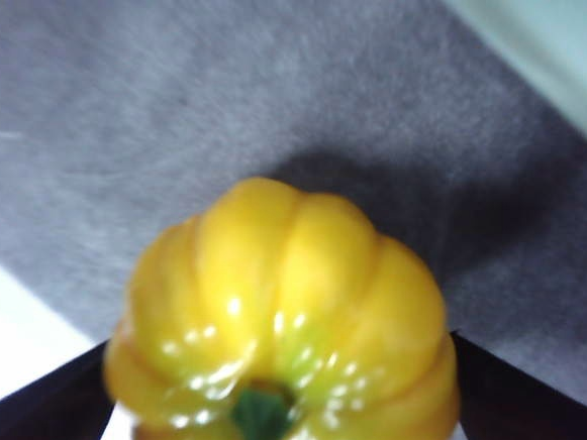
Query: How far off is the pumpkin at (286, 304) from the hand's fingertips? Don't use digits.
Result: Five centimetres
